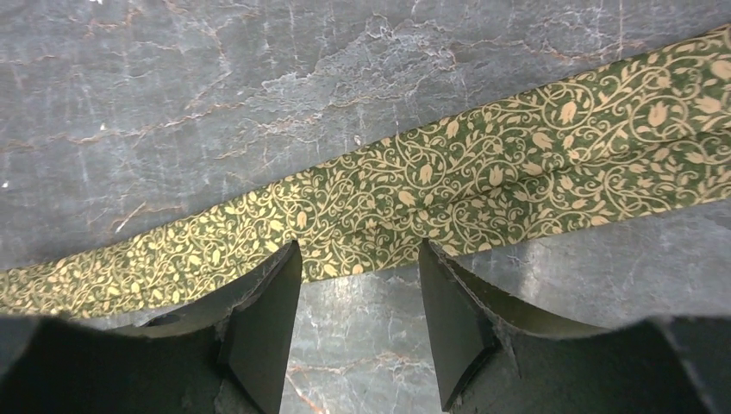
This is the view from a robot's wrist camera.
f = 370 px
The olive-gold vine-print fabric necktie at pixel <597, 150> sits 9.7 cm from the gripper's fingertips.
